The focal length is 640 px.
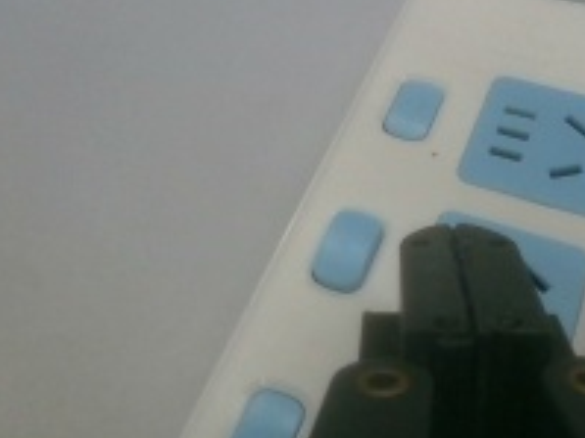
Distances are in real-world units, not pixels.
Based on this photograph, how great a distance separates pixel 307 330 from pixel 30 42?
160 mm

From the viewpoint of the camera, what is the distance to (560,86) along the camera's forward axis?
0.500ft

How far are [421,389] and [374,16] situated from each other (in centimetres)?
17.3

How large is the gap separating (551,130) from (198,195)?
3.94 inches

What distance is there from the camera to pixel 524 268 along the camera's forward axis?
0.09 meters

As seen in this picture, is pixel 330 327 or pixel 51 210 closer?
pixel 330 327

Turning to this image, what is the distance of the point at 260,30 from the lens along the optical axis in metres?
0.22

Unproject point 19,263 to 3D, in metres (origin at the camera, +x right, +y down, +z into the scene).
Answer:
(-0.074, 0.012, 0.190)

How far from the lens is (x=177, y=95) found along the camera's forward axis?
21.2 centimetres

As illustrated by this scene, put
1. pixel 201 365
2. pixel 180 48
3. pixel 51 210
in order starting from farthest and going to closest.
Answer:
1. pixel 180 48
2. pixel 51 210
3. pixel 201 365

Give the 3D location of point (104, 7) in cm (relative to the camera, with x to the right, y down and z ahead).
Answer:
(-6.4, -7.4, 23.9)

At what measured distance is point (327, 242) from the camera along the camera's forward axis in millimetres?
141

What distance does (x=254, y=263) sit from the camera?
17.7 centimetres

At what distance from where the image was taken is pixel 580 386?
66 mm

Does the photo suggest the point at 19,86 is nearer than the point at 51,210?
No

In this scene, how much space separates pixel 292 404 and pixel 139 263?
2.96 inches

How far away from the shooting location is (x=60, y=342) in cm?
17.6

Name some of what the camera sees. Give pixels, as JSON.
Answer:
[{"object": "power strip", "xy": [392, 248]}]
